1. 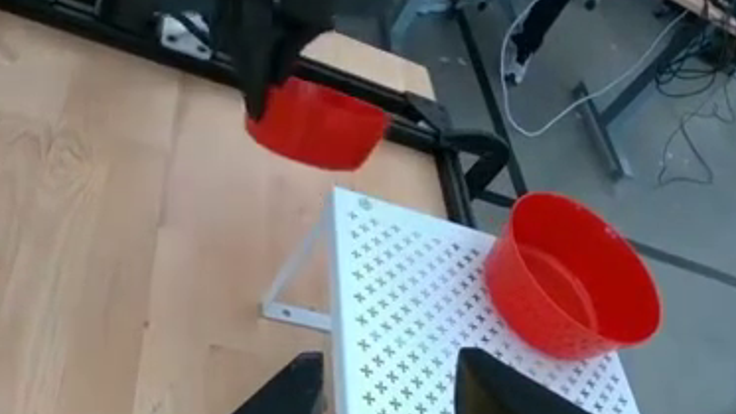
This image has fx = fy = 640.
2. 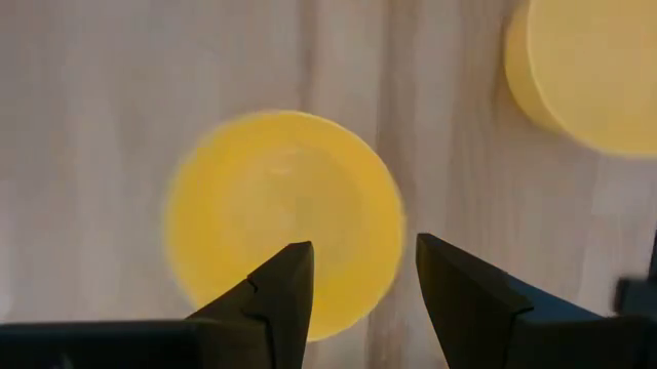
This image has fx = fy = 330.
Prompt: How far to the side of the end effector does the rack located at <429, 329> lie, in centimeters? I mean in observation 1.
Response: 5.2 cm to the right

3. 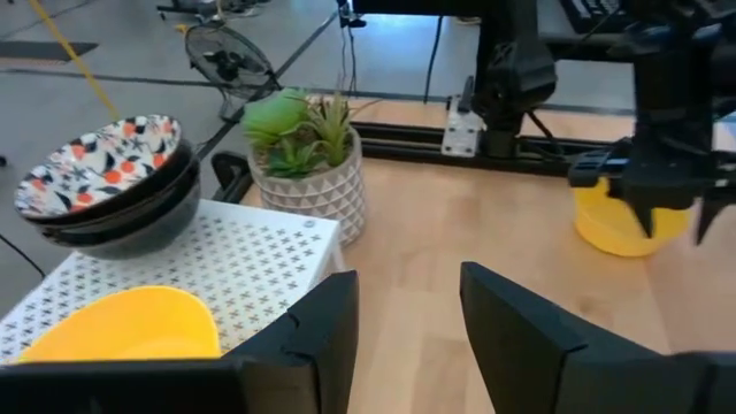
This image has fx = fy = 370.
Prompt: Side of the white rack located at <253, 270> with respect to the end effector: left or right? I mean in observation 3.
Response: left

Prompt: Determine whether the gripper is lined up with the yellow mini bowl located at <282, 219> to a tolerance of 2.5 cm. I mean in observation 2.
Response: no

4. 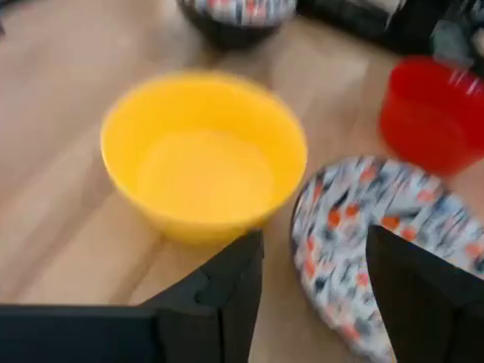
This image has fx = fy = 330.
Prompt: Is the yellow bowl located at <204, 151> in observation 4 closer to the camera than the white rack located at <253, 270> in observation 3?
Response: yes

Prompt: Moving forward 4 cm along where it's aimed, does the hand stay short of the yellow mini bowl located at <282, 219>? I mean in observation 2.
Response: yes

